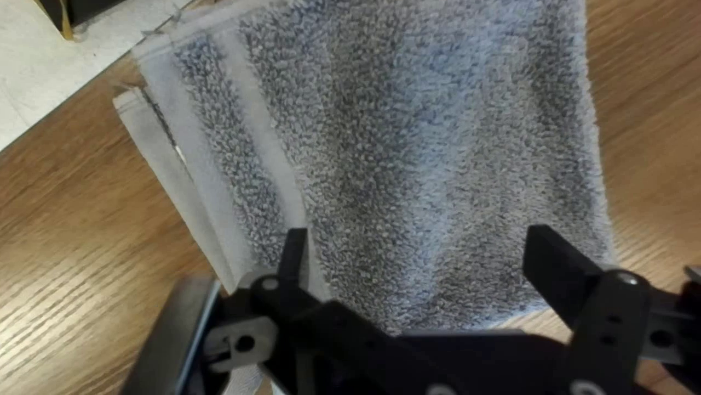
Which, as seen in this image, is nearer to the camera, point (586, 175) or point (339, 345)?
point (339, 345)

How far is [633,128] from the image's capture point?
0.198 metres

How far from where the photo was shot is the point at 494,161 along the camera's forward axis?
0.629ft

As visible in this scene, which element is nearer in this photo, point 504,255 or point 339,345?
point 339,345

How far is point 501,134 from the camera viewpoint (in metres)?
0.188

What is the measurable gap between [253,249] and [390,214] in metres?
0.068

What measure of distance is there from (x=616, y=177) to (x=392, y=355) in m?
0.182

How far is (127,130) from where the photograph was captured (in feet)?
0.576

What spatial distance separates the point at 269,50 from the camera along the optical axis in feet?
0.560

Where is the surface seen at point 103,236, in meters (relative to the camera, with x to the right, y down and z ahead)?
(-0.116, 0.017, 0.187)

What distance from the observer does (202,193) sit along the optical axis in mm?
185

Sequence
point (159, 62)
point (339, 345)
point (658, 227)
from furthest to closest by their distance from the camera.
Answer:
point (658, 227)
point (159, 62)
point (339, 345)

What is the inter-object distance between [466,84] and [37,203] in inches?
7.81

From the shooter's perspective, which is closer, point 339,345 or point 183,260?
point 339,345

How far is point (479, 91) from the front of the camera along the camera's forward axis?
182mm

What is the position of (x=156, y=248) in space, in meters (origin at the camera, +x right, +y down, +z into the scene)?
(-0.094, 0.024, 0.192)

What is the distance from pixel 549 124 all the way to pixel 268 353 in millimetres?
157

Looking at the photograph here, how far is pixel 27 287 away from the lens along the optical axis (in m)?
0.191

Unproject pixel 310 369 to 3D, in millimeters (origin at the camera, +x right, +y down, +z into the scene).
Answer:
(-10, 41, 97)

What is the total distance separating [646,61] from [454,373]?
0.623ft

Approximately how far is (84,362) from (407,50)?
0.221 meters

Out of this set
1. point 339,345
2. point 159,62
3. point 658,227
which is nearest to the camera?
point 339,345

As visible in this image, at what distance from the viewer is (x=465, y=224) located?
0.652ft
